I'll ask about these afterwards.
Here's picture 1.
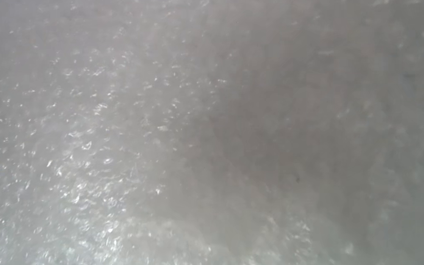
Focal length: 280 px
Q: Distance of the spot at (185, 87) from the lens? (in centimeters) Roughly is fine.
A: Roughly 15 cm from the viewpoint.
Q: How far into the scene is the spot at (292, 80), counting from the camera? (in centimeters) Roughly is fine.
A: I'd estimate 14 cm.
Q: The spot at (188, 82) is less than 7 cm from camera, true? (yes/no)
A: No
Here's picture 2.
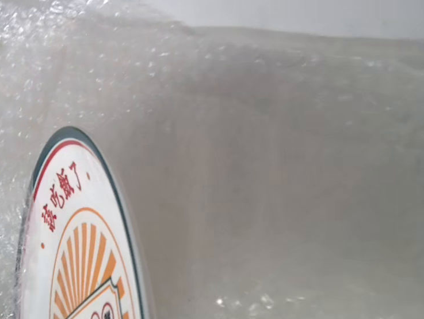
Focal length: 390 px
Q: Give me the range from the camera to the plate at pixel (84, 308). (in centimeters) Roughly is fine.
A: The camera is 15 cm from the plate at pixel (84, 308).
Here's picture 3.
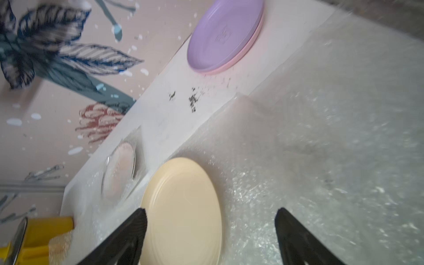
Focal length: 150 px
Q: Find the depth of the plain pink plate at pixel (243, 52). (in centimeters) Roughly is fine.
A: 29 cm, roughly.
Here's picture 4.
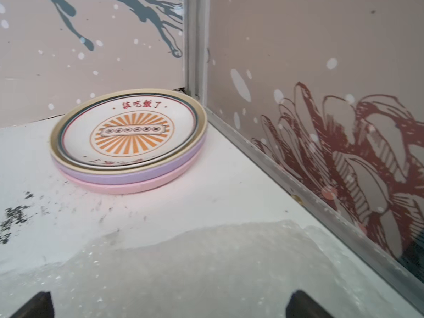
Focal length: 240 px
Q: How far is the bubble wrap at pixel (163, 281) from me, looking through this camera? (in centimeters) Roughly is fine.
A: About 19 cm.
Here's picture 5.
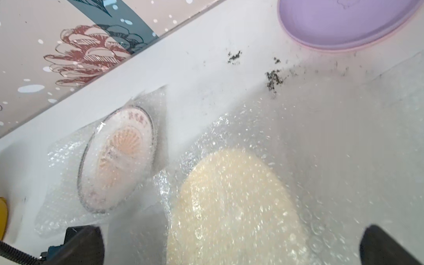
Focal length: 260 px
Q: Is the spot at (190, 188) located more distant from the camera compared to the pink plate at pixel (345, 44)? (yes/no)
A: Yes
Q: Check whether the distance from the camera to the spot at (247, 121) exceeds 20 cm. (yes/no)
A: Yes
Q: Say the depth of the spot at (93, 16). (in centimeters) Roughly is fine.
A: 55 cm from the camera.
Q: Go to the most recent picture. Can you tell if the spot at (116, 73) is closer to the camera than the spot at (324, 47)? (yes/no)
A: No
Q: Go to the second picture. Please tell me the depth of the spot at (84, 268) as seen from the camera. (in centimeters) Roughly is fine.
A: The spot at (84, 268) sits about 15 cm away.
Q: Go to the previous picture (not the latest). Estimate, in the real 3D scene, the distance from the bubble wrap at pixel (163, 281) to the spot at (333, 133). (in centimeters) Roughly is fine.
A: Looks like 23 cm.
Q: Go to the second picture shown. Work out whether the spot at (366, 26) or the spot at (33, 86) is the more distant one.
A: I think the spot at (33, 86).
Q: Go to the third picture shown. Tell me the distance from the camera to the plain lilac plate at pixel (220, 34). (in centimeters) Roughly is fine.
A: Approximately 35 cm.
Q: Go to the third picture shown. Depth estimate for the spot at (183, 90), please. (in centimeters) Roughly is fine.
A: About 40 cm.
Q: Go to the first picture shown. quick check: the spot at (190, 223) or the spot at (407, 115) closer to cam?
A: Closer: the spot at (407, 115)
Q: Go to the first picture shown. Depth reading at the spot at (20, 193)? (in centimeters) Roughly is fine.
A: The spot at (20, 193) sits about 18 cm away.
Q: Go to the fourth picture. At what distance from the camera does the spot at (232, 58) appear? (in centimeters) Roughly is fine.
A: Its depth is about 42 cm.
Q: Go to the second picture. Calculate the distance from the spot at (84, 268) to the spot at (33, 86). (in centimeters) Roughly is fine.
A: About 18 cm apart.
